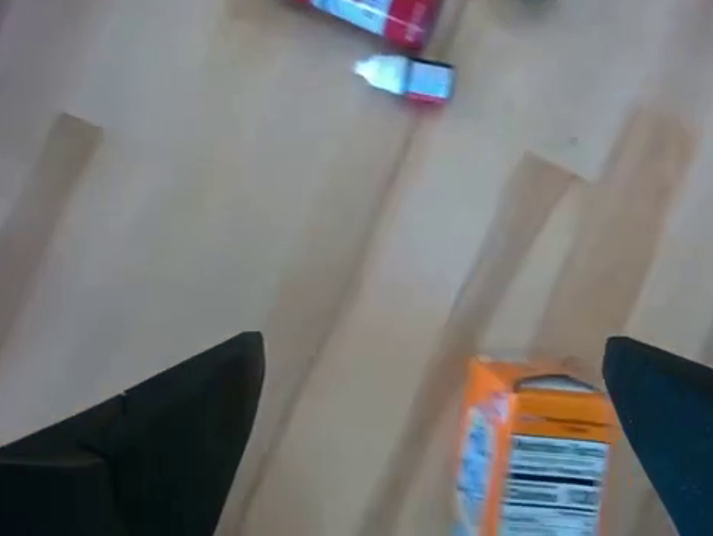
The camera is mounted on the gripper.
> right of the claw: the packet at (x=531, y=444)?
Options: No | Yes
Yes
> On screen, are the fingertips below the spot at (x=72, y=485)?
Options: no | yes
no
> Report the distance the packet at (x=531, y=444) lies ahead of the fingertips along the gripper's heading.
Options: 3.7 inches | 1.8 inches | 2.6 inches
1.8 inches
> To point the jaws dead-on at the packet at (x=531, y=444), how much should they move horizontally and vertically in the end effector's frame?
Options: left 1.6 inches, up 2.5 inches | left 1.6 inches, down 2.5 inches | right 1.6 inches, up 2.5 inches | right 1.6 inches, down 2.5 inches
right 1.6 inches, down 2.5 inches
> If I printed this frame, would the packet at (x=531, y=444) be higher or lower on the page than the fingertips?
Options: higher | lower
lower
